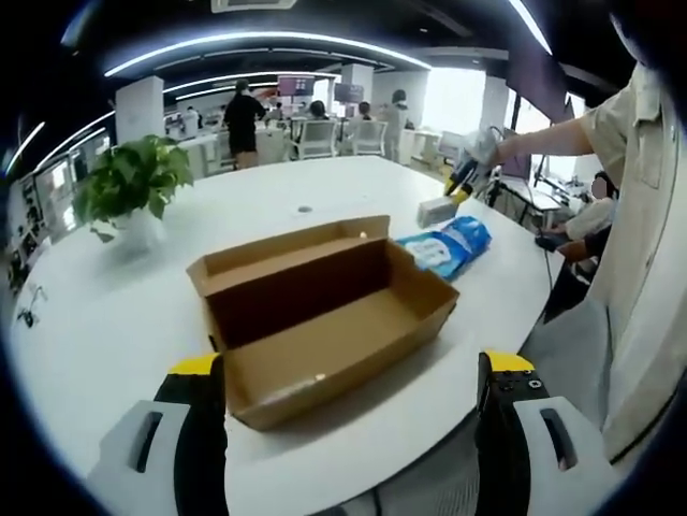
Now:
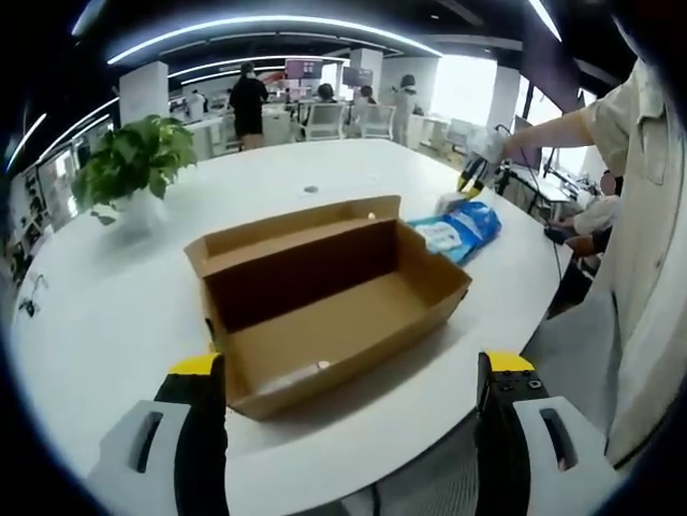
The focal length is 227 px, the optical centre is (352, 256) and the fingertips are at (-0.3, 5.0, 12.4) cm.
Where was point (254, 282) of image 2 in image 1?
[254, 300]
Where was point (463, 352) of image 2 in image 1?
[453, 363]
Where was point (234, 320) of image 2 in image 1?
[236, 337]
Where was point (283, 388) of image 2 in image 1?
[283, 398]
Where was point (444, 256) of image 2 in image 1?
[433, 272]
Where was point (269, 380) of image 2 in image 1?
[270, 391]
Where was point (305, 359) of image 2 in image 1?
[304, 373]
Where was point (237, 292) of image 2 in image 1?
[238, 311]
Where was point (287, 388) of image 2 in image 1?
[286, 398]
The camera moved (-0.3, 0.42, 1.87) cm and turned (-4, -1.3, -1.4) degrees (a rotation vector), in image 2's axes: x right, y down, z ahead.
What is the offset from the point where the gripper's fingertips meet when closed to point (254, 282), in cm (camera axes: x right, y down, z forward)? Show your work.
Same point in image 1: (254, 300)
Lens distortion: small
With the camera's turn undone = (254, 300) rotated by (4, 1.3, 1.4) degrees = (260, 281)
Parallax in x = 260 - 254 = 6 px, too small to triangulate
Depth ≈ 26.5 cm
Right of the camera ≈ -12.2 cm
Down from the camera ≈ 3.3 cm
From the fingertips = (right, down, depth) - fingertips = (-12.2, 3.3, 26.5) - (-0.3, 5.0, 12.4) = (-11.9, -1.7, 14.1) cm
Between the fingers? no
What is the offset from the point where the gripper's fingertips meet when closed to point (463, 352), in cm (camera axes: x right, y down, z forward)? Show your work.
Same point in image 1: (453, 363)
Lens distortion: too large to triangulate
Depth ≈ 27.1 cm
Right of the camera ≈ 15.6 cm
Down from the camera ≈ 13.4 cm
From the fingertips = (right, down, depth) - fingertips = (15.6, 13.4, 27.1) - (-0.3, 5.0, 12.4) = (15.9, 8.4, 14.7) cm
Between the fingers? no
